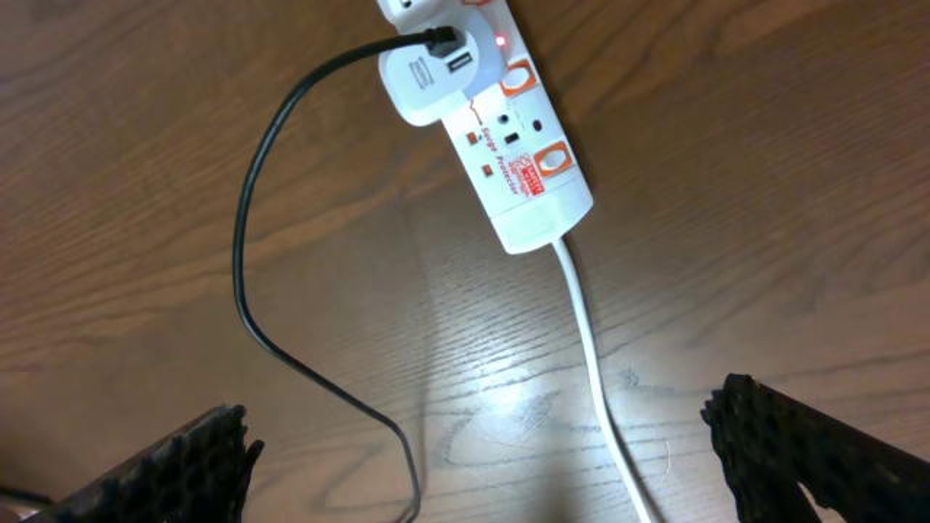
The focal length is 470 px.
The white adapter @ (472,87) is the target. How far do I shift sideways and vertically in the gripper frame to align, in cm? It's 0.6 centimeters to the right and 4.9 centimeters up in the gripper's frame.
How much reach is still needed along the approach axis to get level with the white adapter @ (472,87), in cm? The white adapter @ (472,87): 20.6 centimeters.
